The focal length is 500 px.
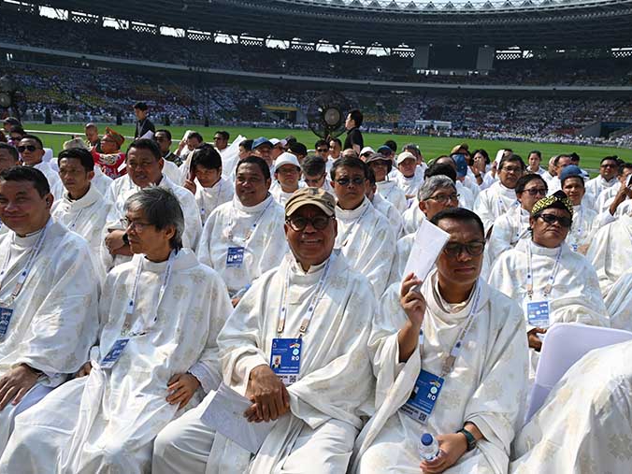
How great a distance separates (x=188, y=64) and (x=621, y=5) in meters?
41.3

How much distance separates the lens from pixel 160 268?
328cm

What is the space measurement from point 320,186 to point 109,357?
4.03m

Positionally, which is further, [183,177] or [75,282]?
[183,177]

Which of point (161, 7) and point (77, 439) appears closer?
point (77, 439)

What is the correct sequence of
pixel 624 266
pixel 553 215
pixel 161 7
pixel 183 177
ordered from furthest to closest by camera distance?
pixel 161 7 → pixel 183 177 → pixel 624 266 → pixel 553 215

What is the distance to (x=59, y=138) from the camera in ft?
68.8

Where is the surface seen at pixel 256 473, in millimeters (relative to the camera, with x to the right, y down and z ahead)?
(-299, 1197, 2558)

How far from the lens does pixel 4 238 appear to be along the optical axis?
3.53m

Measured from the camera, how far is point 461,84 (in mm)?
59910

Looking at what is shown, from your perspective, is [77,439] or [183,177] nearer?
[77,439]

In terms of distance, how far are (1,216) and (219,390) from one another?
6.27 feet

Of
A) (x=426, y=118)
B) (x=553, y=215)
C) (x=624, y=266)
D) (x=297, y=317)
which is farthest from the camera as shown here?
(x=426, y=118)

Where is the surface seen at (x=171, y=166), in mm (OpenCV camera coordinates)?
(-2369, -1152, 8353)

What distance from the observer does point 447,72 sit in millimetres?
61793

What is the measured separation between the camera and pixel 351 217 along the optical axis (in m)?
5.21

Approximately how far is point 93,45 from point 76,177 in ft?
174

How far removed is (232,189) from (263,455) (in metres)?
5.00

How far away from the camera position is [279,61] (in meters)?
61.8

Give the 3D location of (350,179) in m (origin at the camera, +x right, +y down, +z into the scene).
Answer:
(0.35, -0.58, 5.07)

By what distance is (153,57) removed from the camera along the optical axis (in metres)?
54.0

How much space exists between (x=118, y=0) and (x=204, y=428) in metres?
51.8

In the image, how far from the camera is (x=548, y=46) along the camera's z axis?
5532 cm
